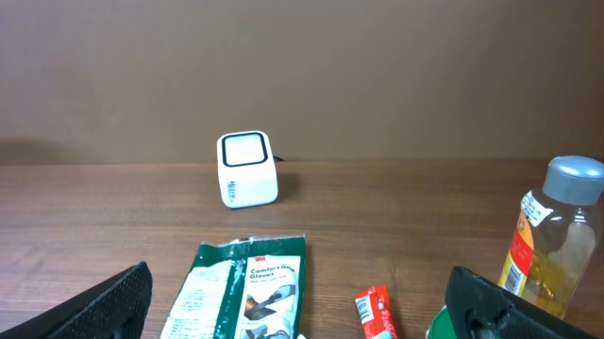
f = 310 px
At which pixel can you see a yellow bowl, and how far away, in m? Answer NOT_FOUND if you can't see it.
NOT_FOUND
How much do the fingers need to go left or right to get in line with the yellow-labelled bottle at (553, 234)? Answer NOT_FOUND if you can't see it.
Looks like 0.182 m to the right.
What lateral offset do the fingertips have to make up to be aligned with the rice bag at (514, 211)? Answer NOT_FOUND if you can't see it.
NOT_FOUND
